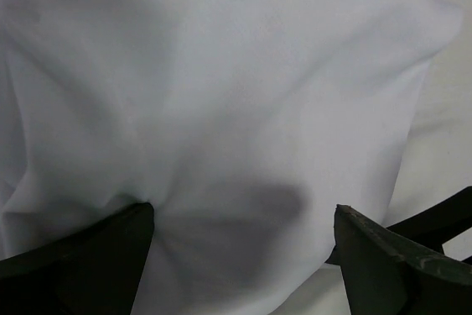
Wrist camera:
Question: How far are the tips of the gripper jaws from the cloth at column 241, row 100?
Answer: I'd put it at 4.9 cm.

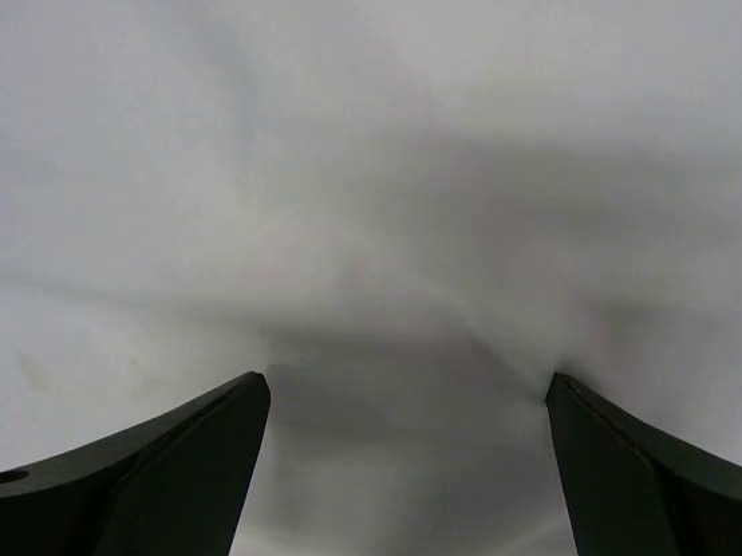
Question: How far are the tips of the gripper jaws from the white cloth at column 399, row 208?
Answer: I'd put it at 5.0 cm.

